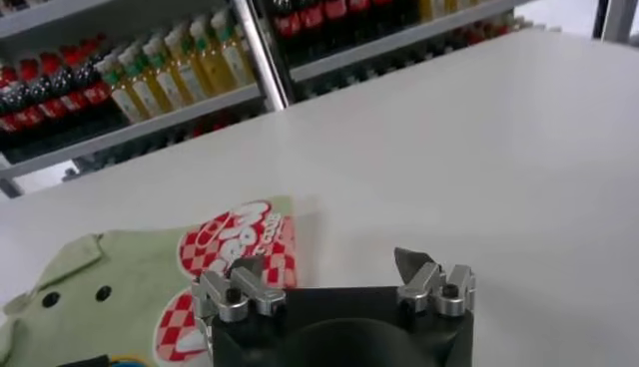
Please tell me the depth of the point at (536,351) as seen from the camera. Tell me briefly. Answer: About 7.4 inches from the camera.
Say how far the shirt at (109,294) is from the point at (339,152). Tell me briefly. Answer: Roughly 11.5 inches.
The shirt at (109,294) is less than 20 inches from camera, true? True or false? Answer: true
